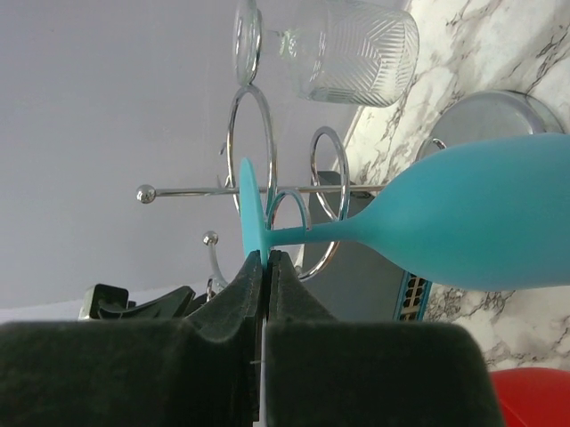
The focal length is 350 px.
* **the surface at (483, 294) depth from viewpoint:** 345 mm
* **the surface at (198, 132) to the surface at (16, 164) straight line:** 259 mm
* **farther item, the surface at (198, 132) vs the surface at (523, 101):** The surface at (198, 132)
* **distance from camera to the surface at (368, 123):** 530 mm
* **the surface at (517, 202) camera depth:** 130 mm
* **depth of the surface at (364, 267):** 478 mm
